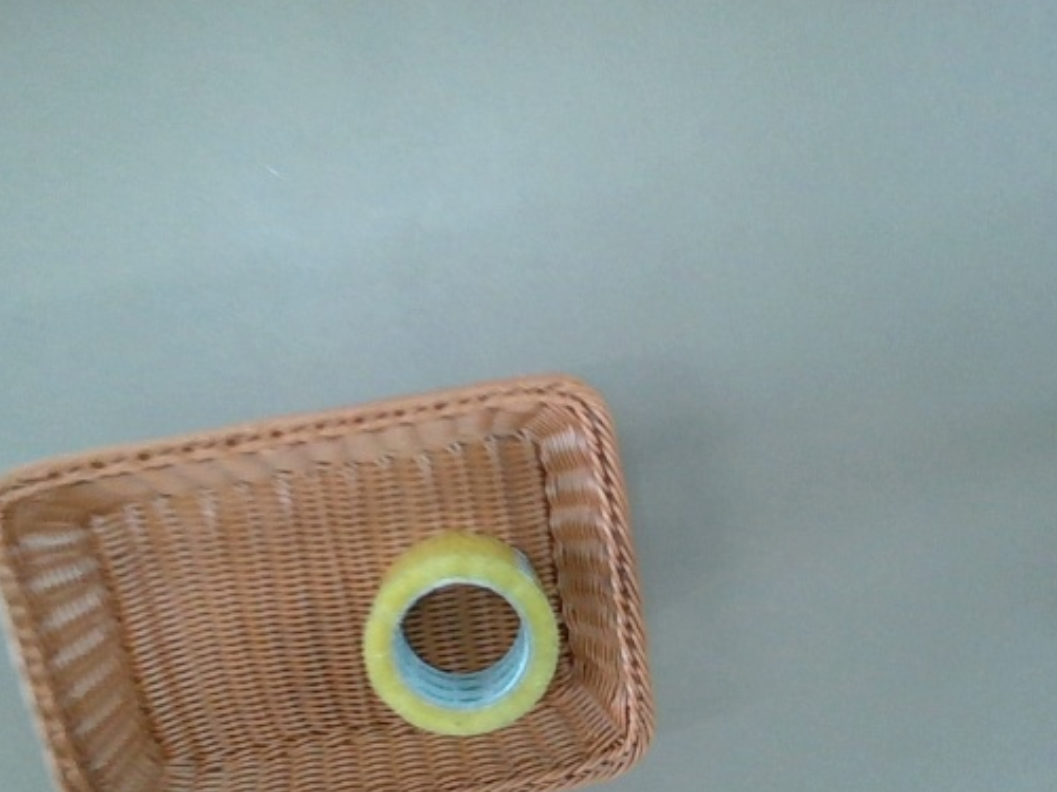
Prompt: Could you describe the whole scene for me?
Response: A brown woven basket with a rectangular shape rests on a plain grey surface, partly cut off at the edge of the view. Inside it lies a single roll of yellowish tape. The rest of the surface is empty.

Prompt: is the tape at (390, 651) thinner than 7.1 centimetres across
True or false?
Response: False

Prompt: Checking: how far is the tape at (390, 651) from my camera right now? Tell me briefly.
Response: Estimated at 46.7 centimetres.

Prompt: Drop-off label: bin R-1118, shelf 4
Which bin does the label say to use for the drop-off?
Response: Bin R-1118

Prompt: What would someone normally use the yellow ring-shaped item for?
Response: It is a roll of adhesive tape, normally used for sealing boxes or sticking things together.

